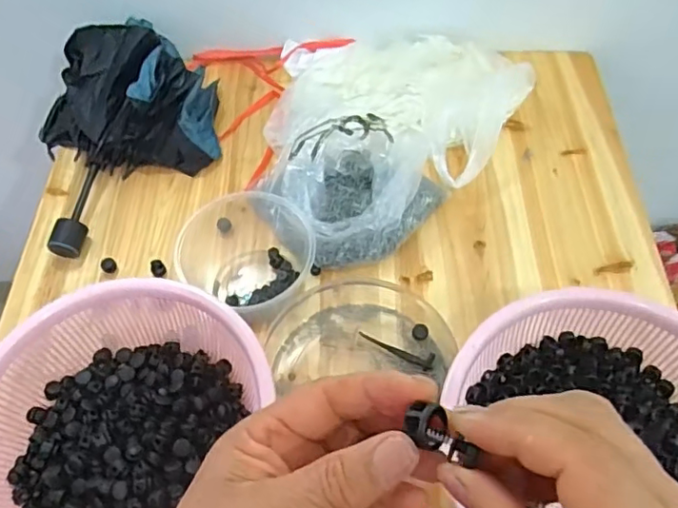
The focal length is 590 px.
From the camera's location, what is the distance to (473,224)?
73.5 cm

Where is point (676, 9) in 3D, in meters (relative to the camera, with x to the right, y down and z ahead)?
(0.933, -0.678, 1.624)

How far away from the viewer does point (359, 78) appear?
806 mm

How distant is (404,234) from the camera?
70.0 centimetres

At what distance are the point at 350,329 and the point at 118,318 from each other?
0.883 ft

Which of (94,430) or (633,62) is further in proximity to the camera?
(633,62)

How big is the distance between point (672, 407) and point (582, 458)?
47.5 cm

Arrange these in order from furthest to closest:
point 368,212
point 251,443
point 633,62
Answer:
point 633,62 → point 368,212 → point 251,443

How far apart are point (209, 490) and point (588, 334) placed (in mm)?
479

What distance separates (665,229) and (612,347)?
0.839 m

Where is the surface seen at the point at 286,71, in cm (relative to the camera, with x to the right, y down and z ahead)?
(-7.9, -27.2, 87.6)

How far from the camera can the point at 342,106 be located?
766mm

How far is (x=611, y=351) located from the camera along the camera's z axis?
1.947ft

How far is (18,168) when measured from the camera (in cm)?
149.5

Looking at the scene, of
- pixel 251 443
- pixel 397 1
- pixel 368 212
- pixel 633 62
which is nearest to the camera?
pixel 251 443

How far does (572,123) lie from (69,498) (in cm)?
75.0

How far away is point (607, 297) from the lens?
506 mm

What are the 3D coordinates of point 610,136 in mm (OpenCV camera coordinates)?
(369, -160, 797)

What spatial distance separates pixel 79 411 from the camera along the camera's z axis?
1.934 ft

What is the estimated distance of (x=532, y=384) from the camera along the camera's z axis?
1.931ft

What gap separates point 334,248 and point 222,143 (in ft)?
0.823

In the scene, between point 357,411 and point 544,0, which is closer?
point 357,411

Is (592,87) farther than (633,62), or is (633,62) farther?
(633,62)
